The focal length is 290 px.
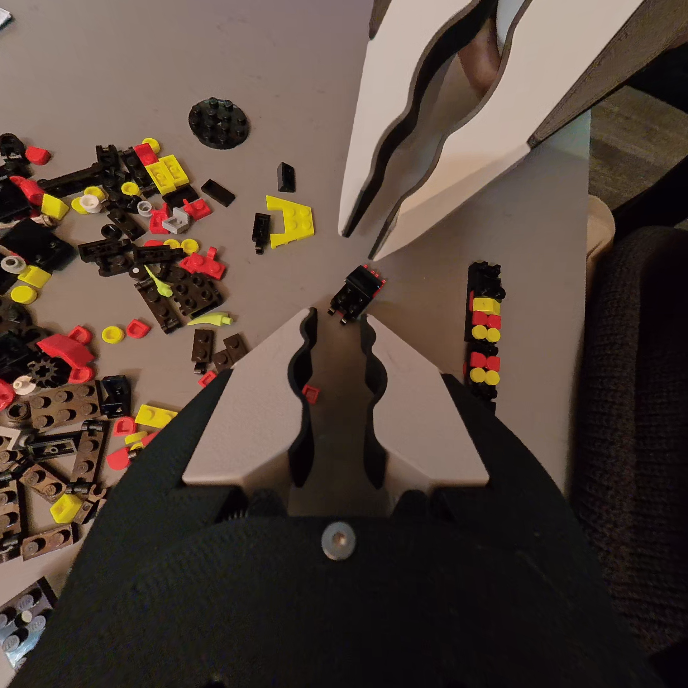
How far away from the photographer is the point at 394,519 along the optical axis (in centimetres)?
5.4

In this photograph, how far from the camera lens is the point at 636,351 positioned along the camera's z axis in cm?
15.5

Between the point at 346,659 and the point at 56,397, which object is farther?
the point at 56,397

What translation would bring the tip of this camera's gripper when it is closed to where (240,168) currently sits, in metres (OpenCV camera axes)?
(-0.060, -0.087, 0.014)

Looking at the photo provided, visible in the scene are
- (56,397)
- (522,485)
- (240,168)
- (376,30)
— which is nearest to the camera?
(522,485)

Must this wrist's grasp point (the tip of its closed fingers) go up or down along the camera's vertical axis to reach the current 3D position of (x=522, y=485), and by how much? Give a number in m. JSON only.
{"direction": "down", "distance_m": 0.045}

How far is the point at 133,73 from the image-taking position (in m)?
0.166

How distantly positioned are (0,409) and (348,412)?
14.5cm

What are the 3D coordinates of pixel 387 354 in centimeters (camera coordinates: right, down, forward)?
(1.6, 0.4, 10.4)

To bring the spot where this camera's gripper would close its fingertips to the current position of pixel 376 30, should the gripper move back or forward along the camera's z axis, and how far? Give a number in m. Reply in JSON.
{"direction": "back", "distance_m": 0.055}

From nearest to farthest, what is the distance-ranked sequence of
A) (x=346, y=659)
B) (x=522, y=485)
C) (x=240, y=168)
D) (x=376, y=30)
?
(x=346, y=659) → (x=522, y=485) → (x=376, y=30) → (x=240, y=168)

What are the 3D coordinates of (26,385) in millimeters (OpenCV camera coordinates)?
(-133, 17, 120)

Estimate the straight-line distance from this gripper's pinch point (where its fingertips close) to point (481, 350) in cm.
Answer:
7.9

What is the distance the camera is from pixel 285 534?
0.051 meters

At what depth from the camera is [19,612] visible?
0.099m

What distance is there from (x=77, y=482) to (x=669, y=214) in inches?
19.62

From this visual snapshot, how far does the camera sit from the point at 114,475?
4.83 inches

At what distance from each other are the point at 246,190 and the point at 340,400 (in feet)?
0.423

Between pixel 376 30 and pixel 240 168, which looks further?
pixel 240 168

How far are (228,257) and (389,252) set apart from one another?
86 mm

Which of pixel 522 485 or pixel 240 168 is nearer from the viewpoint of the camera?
pixel 522 485

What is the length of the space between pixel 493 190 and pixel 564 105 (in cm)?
12.0

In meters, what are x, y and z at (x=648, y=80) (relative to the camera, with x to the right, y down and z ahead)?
(0.218, -0.188, 0.206)

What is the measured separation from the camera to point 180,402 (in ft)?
0.440

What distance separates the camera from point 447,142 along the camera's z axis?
10.0 centimetres

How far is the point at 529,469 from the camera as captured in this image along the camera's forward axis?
6.6 cm

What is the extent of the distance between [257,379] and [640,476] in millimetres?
188
